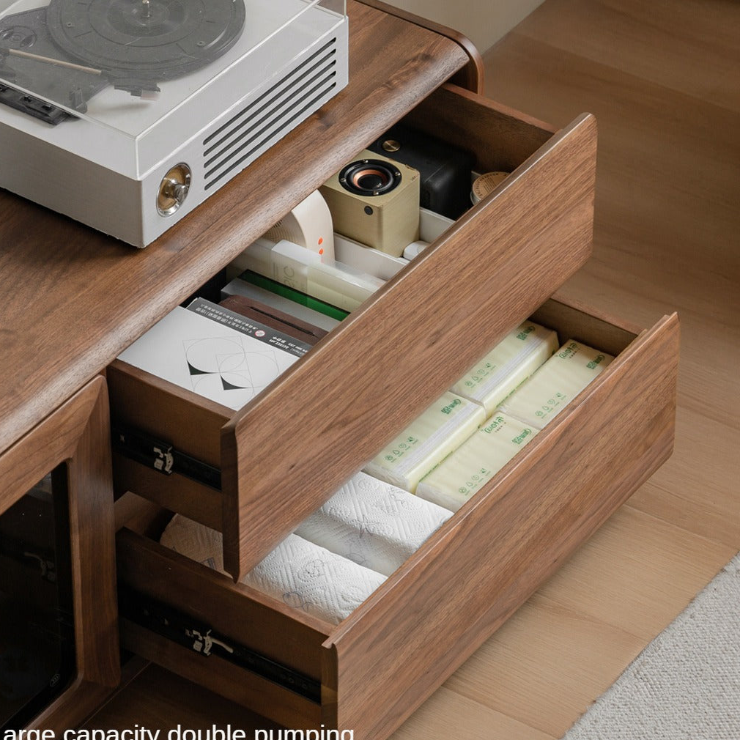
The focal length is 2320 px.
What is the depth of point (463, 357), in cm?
271.6
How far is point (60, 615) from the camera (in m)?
2.600
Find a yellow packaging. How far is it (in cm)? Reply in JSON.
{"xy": [427, 441], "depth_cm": 276.4}
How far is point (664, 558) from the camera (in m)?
2.981
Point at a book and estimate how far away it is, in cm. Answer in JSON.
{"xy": [213, 353], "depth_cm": 252.4}
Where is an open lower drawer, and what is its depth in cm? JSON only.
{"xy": [435, 574], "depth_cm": 260.2}
